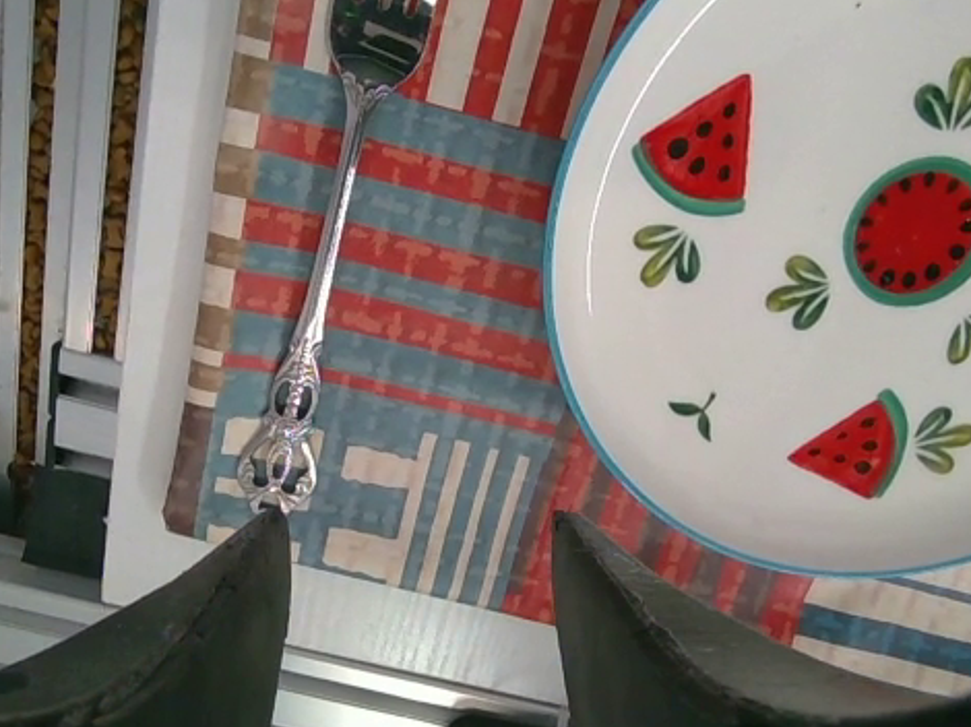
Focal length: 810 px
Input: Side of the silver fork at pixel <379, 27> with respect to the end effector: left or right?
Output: left
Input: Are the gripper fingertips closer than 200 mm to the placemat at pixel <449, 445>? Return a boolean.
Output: True
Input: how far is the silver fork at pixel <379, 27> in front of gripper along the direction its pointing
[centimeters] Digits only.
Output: 13.7
